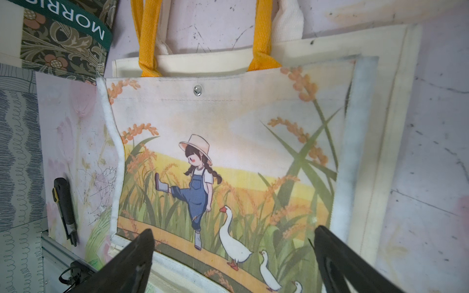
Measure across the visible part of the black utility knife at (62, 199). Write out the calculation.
True size ≈ 14.2 cm
Edge pixels: (59, 177), (69, 239)
Size in the image = √((69 − 59)² + (239 − 177)²) = 63 px
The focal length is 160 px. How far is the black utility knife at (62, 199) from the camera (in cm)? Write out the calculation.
Depth = focal length × true size / size in the image = 160 × 14.2 / 63 = 36.1 cm
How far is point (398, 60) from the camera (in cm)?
12.3
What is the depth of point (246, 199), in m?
0.184
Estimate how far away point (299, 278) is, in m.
0.155
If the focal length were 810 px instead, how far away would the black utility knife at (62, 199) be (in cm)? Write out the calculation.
Depth = focal length × true size / size in the image = 810 × 14.2 / 63 = 182.6 cm
